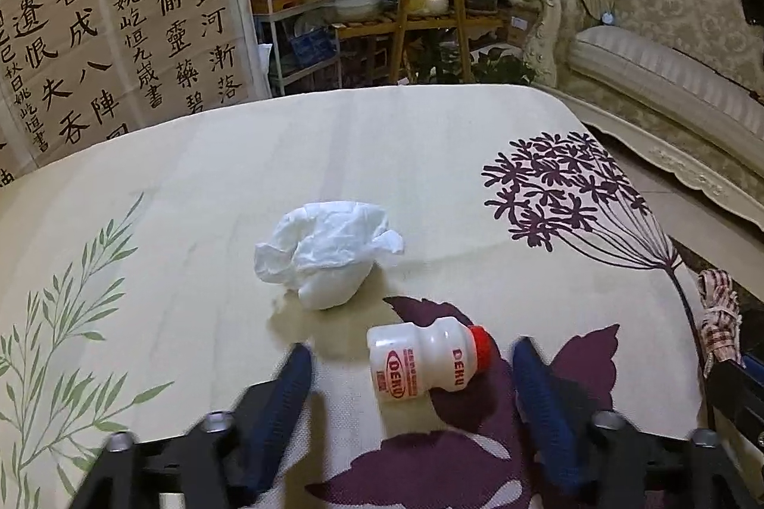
Input: With y pointing up, when moving the mouse from the crumpled white tissue to the small white bottle at column 425, row 361, is the vertical offset positive or negative?
Output: negative
Input: Suppose the photo is turned upside down. Does the crumpled white tissue end up nearer the top than the small white bottle at column 425, row 361?
Output: no
